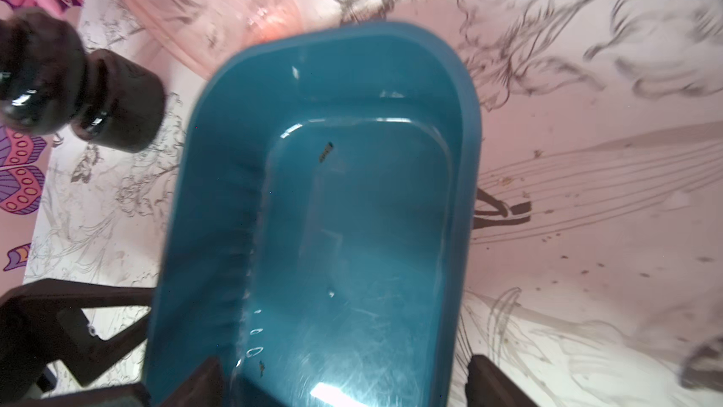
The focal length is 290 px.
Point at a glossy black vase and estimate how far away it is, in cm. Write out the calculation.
Position in the image: (19, 58)
Opposite edges: (16, 129), (63, 21)
Apparent span = √((63 - 16)² + (129 - 21)²) = 118 px
Real span ≈ 9.4 cm
Depth = focal length · real span / apparent span = 290 · 9.4 / 118 = 23.1 cm
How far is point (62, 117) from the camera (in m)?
0.25
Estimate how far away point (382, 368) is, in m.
0.17
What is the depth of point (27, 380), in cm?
15.2
